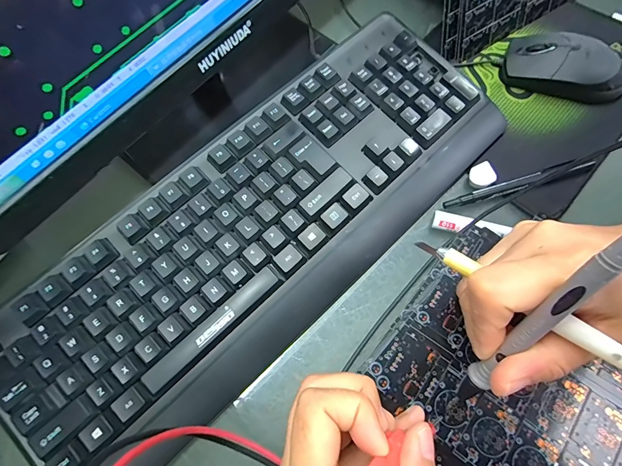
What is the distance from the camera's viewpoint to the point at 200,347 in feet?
0.81

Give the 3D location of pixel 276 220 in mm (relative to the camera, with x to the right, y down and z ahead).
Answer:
(-26, -10, 271)

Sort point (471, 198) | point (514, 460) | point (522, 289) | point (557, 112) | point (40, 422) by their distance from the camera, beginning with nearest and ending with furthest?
point (522, 289) → point (514, 460) → point (40, 422) → point (471, 198) → point (557, 112)

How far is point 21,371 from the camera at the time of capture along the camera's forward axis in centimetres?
24.7

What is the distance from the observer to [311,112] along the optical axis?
29.3 centimetres

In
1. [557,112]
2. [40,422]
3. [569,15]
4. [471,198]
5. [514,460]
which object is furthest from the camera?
[569,15]

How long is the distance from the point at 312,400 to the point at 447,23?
342 millimetres

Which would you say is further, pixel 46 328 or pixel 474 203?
pixel 474 203

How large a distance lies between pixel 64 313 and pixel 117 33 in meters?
0.36

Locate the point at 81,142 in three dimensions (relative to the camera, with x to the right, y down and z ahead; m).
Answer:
(-0.155, -0.062, 0.248)

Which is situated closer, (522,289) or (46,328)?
(522,289)

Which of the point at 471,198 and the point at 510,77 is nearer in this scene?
the point at 471,198

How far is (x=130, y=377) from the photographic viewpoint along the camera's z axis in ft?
0.80

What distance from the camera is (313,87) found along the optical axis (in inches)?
11.80

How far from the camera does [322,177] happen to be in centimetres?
28.0

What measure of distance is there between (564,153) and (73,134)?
394 mm

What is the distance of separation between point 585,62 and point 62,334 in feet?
1.56

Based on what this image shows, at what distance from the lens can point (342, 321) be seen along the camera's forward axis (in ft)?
0.90

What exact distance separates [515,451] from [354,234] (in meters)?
0.17

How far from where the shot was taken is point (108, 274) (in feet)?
0.86

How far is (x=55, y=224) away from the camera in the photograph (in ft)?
1.12

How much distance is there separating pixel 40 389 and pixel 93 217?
6.77 inches

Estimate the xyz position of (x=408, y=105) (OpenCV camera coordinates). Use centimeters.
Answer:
(8.5, -11.0, 29.6)
